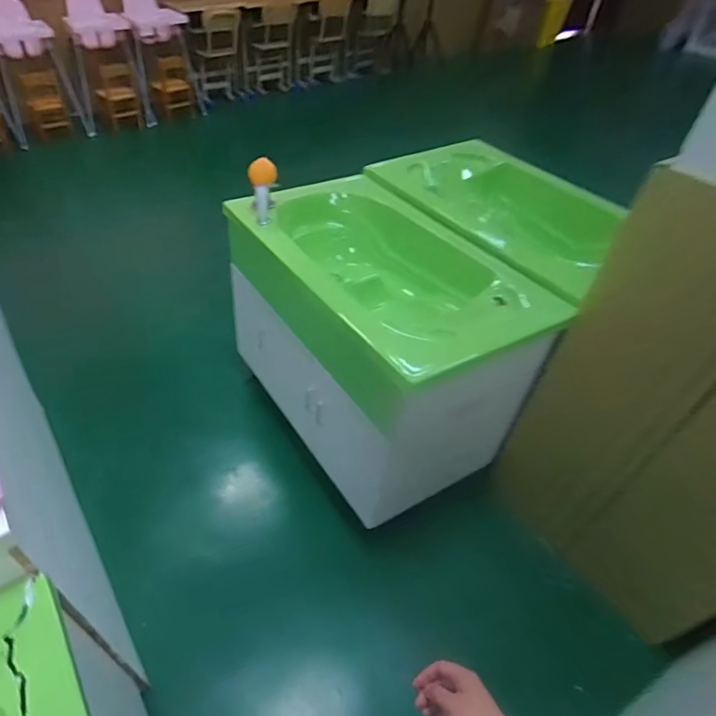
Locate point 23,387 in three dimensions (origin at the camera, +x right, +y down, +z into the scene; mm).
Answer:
(-1211, 105, 1606)

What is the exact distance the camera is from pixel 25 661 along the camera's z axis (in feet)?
1.901

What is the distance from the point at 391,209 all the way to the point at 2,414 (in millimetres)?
1490

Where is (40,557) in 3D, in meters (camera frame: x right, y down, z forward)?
(-0.946, 0.593, 1.294)

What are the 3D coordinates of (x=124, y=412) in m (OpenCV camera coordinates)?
(-1.090, 0.256, 2.116)

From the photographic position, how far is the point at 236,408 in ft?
6.773

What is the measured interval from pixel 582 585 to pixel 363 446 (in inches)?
35.28

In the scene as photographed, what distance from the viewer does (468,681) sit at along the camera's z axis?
21.91 inches

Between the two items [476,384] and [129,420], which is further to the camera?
[129,420]

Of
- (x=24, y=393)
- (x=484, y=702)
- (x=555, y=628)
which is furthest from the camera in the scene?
(x=555, y=628)

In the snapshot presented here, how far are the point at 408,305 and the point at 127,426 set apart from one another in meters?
1.371

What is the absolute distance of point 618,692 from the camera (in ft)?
5.351

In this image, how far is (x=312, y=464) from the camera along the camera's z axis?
1810 mm

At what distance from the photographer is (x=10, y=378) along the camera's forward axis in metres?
1.556

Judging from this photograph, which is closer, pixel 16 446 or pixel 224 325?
pixel 16 446

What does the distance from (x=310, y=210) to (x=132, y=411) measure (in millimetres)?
1247

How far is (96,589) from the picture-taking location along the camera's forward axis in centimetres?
136.4

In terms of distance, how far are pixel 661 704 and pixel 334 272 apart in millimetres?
1738

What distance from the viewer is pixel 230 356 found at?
2.241 meters

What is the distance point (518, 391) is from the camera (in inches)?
64.92

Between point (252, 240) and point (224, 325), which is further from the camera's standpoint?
point (224, 325)

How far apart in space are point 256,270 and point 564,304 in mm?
922

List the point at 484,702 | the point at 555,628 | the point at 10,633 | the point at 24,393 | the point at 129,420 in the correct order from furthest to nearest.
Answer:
1. the point at 129,420
2. the point at 555,628
3. the point at 24,393
4. the point at 10,633
5. the point at 484,702
